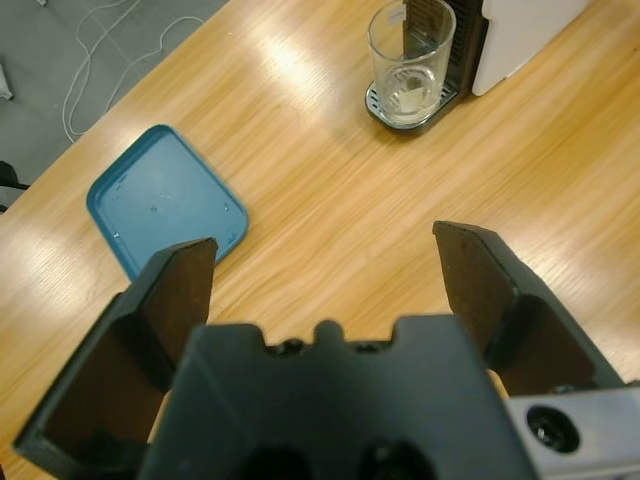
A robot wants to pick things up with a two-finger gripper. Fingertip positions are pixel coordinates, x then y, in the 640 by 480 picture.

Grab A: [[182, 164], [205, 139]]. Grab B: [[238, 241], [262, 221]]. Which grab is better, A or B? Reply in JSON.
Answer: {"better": "A", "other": "slips"}

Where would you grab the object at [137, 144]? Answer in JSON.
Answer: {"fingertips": [[180, 158], [201, 140]]}

